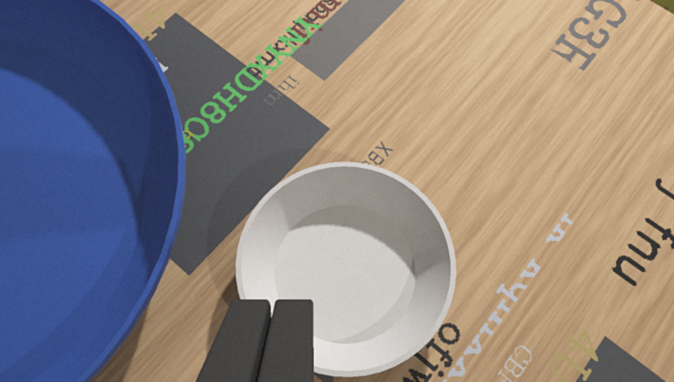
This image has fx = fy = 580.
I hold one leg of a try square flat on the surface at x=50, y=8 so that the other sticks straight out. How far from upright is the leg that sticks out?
51°
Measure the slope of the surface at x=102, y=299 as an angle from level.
0°
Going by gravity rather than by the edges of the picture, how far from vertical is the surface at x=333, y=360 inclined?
37°
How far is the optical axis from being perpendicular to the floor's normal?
68°
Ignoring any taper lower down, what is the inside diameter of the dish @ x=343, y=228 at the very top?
62 millimetres
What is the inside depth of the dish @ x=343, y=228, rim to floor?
11 millimetres
